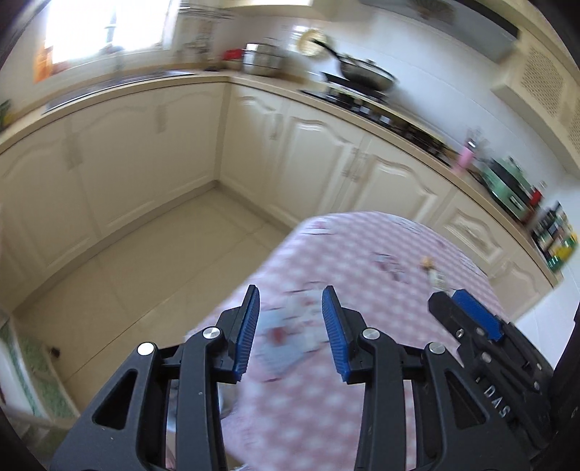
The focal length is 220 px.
### Find out if the spot at <372, 231> is farther than 0.58 metres from the camera
Write 1 for yes and 0 for no.
0

### From this vantage point, how far off is the pink checked tablecloth seen at <363, 254>? Answer in m.
Along the camera's viewing axis, the pink checked tablecloth seen at <363, 254> is 0.333 metres out.

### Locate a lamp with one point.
I can't see the lamp here.

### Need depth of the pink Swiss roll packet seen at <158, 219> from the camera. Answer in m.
There isn't a pink Swiss roll packet in this view.

